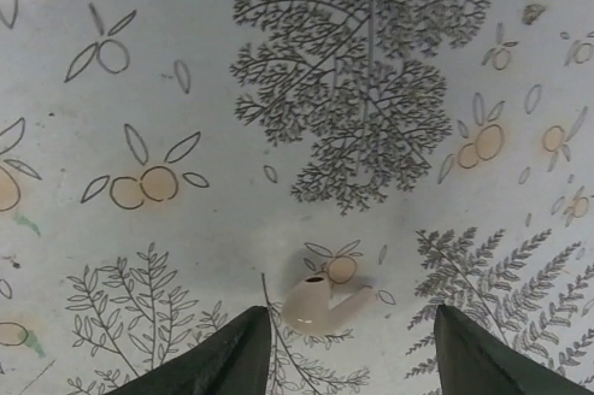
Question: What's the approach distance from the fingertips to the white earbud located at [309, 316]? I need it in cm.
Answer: 1.0cm.

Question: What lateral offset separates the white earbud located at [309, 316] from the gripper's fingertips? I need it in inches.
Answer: Left by 0.5in.

